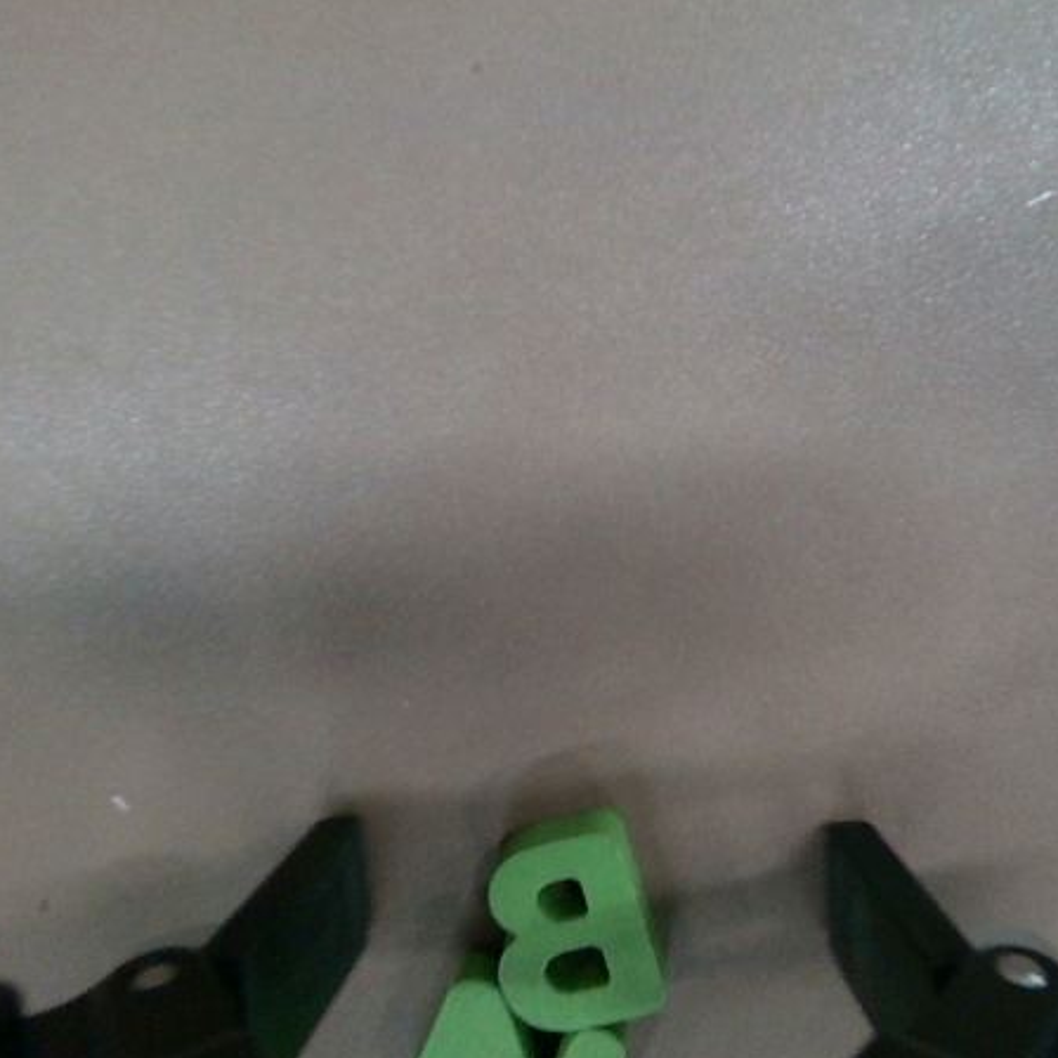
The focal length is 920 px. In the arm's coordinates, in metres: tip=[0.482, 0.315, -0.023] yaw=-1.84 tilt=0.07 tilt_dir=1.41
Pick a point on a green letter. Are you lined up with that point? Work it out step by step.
Green letter: pixel (577, 969)
Going straight down, the gripper lands at: (599, 839)
Gap right in the image ≈ 0.000 m
Gap up in the image ≈ -0.008 m
Image right, in the arm's axes = (cos(yaw), sin(yaw)) = (cos(-1.84), sin(-1.84)) = (-0.266, -0.964)
Image up, in the arm's axes = (-sin(yaw), cos(yaw)) = (0.964, -0.266)
Move = gap right × image right + gap up × image up = 0.000 × (-0.266, -0.964) + (-0.008) × (0.964, -0.266) = (-0.008, 0.002) m
New position = tip + move = (0.482, 0.315) + (-0.008, 0.002) = (0.474, 0.317) m
Length of the move = √((-0.008)² + 0.002²) = 0.008 m
Lined up (within 0.02 m)? 0.008 < 0.02, so yes
